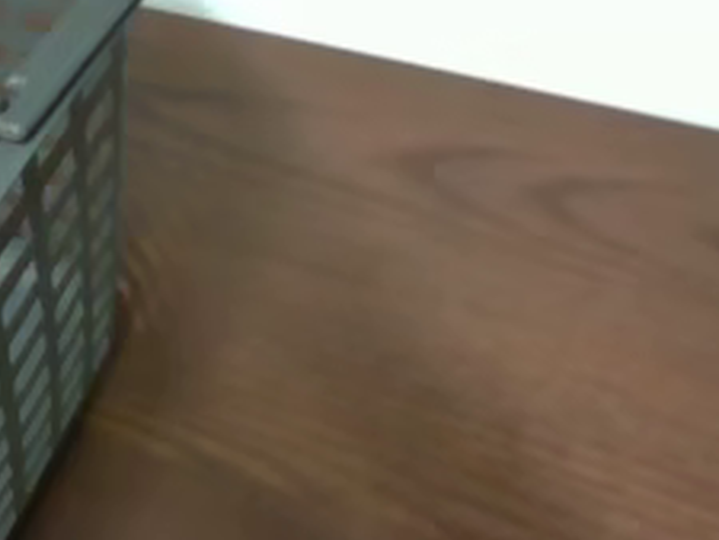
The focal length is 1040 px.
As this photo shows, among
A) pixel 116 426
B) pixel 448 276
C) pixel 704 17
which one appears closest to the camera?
pixel 116 426

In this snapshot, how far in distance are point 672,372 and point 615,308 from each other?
50mm

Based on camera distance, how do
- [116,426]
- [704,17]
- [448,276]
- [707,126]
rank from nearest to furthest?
[116,426], [448,276], [704,17], [707,126]

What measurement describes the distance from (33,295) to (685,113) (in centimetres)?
51.2

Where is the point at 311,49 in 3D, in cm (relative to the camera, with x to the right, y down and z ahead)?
(-3.7, -15.8, 75.1)

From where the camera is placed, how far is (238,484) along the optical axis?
1.720 feet

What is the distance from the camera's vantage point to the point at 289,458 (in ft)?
1.76

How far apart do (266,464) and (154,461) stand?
2.28 inches

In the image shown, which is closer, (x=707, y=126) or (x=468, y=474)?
(x=468, y=474)

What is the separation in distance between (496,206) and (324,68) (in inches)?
6.53

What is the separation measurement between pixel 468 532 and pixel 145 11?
45.4 cm

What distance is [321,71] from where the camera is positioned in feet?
2.42

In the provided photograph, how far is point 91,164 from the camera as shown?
384 mm

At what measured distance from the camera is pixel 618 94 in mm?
737

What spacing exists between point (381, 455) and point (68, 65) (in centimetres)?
30.7

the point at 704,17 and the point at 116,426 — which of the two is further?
the point at 704,17

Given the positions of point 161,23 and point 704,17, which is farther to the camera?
point 161,23

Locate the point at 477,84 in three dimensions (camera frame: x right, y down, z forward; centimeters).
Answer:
(7.9, -12.8, 74.1)

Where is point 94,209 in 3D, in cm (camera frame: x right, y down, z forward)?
(-10.7, -2.4, 40.7)

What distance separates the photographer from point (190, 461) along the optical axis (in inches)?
20.83

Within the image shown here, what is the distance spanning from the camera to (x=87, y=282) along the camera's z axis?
437 mm

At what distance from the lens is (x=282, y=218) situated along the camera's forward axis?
643 millimetres

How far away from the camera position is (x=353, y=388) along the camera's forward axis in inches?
22.38
